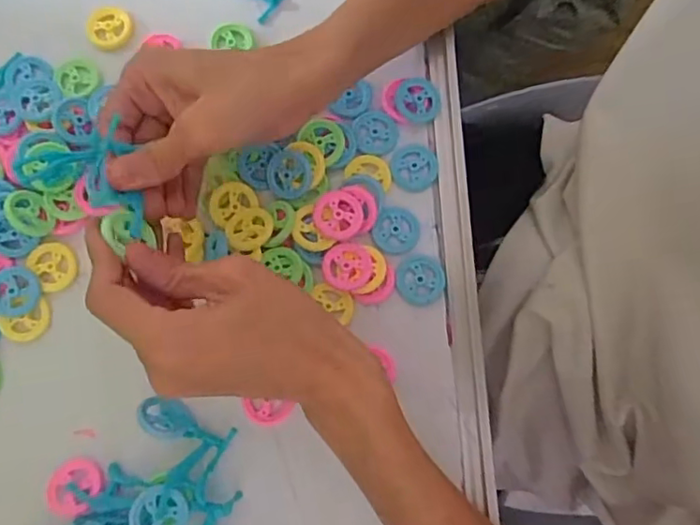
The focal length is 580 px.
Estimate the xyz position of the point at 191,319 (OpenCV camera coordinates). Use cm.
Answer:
(-7.0, 2.5, 25.5)

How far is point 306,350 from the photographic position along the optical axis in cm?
26.5

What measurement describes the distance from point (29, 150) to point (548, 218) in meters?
0.345

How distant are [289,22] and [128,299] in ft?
0.763

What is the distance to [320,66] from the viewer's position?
0.300 meters

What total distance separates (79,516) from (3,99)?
255 millimetres

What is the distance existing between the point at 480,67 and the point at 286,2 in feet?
1.543

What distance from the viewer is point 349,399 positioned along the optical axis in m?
0.272

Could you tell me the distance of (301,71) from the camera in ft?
0.967

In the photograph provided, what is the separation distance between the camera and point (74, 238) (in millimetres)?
352

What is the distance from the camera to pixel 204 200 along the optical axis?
0.363 metres

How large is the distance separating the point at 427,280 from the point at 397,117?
10.8 cm

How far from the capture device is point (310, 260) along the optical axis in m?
0.352

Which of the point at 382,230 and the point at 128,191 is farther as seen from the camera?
the point at 382,230

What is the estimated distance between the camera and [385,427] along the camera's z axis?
0.271 m

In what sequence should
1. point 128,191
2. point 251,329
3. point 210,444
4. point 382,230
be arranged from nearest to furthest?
point 251,329 < point 128,191 < point 210,444 < point 382,230

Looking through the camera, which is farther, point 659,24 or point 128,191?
point 659,24

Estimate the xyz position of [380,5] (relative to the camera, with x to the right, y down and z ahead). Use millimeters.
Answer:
(17, -140, 317)

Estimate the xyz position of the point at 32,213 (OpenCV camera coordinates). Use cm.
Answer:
(-18.8, -2.9, 34.1)

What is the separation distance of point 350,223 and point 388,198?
0.114ft

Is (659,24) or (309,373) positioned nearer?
(309,373)

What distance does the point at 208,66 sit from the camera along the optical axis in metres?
0.294

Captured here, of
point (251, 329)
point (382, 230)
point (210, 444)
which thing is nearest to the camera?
point (251, 329)
